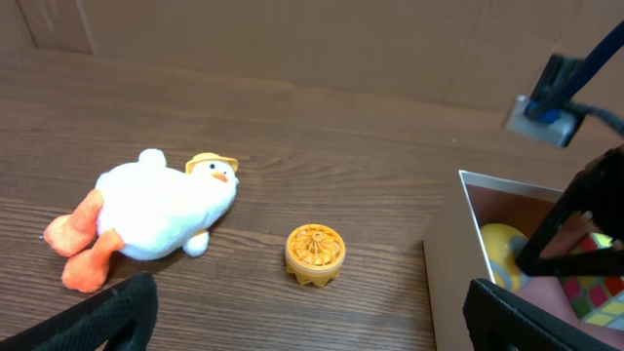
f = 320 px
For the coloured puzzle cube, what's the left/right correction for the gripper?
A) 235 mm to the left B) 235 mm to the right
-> B)
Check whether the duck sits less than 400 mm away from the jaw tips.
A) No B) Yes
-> B)
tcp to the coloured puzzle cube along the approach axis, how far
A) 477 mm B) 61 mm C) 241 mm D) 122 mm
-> D)
